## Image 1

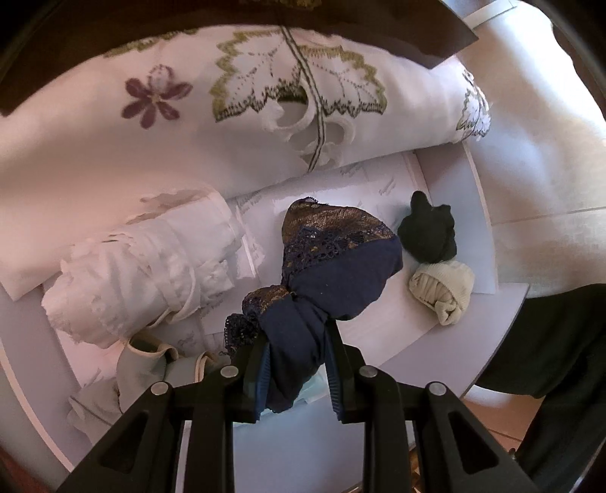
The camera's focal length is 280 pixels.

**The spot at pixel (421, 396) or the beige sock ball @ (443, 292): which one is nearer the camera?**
The spot at pixel (421, 396)

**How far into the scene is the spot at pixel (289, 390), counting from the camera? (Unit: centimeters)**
About 10.6 centimeters

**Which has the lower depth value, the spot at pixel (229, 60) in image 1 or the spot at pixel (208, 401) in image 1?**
The spot at pixel (208, 401) in image 1

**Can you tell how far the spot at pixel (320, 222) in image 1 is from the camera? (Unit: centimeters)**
About 12.6 centimeters

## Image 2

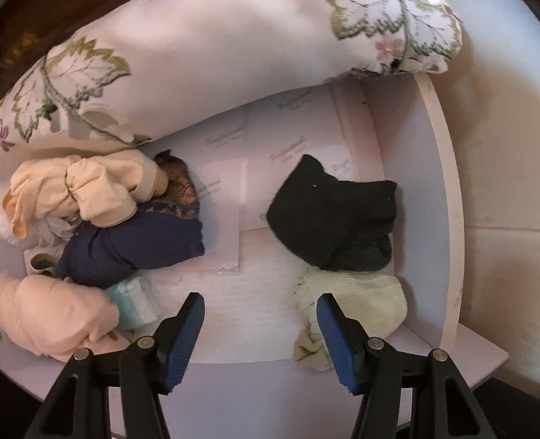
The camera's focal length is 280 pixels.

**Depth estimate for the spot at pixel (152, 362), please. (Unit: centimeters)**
About 6.1 centimeters

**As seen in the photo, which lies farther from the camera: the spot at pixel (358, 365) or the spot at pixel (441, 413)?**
The spot at pixel (358, 365)

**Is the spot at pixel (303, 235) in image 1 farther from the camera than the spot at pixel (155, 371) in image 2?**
Yes

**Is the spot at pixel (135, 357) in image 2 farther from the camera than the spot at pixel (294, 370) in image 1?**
No

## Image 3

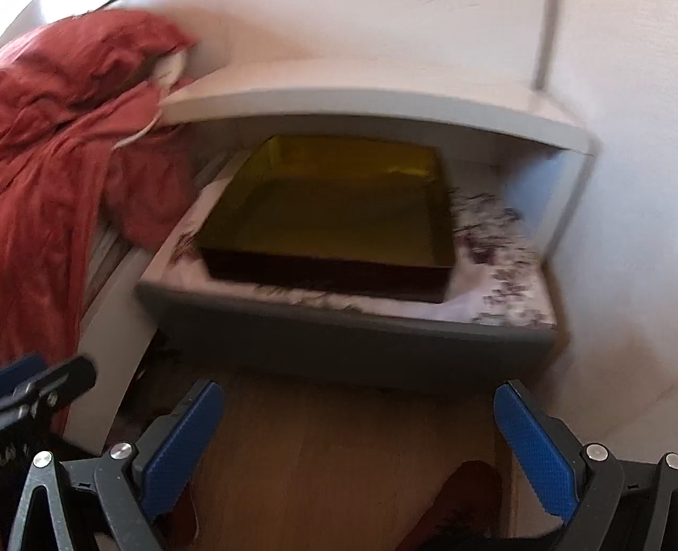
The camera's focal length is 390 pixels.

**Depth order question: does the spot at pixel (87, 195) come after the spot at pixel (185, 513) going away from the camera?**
No

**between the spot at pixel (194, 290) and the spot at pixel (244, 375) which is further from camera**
The spot at pixel (244, 375)

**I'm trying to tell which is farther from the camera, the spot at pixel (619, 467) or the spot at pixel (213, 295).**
The spot at pixel (213, 295)

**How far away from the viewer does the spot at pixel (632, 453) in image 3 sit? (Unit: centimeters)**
About 22.7 centimeters

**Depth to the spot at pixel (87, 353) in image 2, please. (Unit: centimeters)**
About 5.8 centimeters

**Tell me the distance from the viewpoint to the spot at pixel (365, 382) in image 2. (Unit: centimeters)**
About 5.8 centimeters

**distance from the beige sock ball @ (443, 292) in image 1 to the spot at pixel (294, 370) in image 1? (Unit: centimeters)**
About 21.2 centimeters

